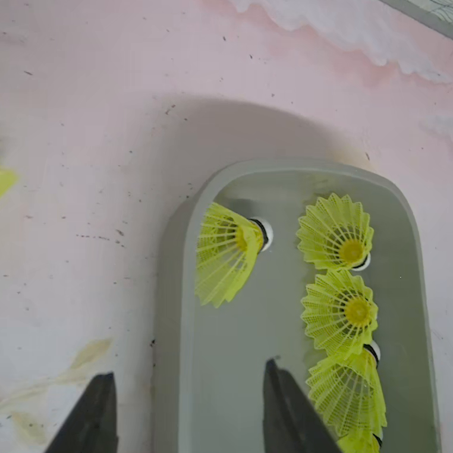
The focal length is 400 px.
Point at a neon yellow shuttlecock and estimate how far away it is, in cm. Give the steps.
Pixel: (336, 232)
Edge pixels: (296, 232), (372, 230)
Apparent span = sqrt((372 - 296)**2 + (232 - 230)**2) = 76 px
Actual span ~ 6.2 cm
Depth = focal length * actual span / apparent span = 400 * 6.2 / 76 = 32.6 cm
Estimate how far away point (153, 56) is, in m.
0.301
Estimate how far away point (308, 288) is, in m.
0.349
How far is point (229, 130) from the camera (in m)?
0.332
